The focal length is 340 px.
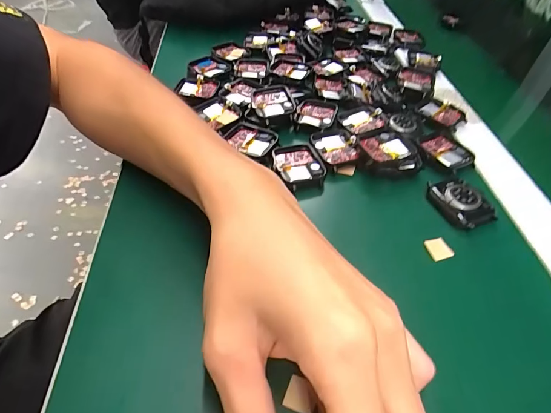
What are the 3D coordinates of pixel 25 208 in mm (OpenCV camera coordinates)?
(-870, 5, 1201)

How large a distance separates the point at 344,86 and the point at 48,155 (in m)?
1.446

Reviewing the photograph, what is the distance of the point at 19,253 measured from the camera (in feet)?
3.482

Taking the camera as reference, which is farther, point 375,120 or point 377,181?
point 375,120

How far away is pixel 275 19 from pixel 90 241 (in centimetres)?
95.6

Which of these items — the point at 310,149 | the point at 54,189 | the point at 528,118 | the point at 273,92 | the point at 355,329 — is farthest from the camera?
the point at 54,189

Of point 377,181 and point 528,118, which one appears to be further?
point 528,118

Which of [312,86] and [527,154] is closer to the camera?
[312,86]

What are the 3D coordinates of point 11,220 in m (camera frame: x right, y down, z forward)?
(-0.878, 0.045, 1.147)

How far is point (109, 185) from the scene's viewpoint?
51.13 inches

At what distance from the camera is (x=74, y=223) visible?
1.162m

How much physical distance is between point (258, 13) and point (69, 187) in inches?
43.72

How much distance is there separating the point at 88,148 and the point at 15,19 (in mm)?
1272

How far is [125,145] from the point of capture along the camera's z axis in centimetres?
25.5

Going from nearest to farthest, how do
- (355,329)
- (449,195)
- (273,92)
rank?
(355,329), (449,195), (273,92)

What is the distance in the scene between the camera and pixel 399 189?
0.909 feet

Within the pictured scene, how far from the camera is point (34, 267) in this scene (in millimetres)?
1036

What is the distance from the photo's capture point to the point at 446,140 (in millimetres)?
307

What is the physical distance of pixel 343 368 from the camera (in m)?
0.117

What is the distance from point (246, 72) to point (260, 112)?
0.304 ft

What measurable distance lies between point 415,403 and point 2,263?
1.265 m

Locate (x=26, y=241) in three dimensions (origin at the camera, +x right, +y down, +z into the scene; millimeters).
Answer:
(-792, 113, 1095)

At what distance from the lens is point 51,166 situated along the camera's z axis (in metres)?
1.320
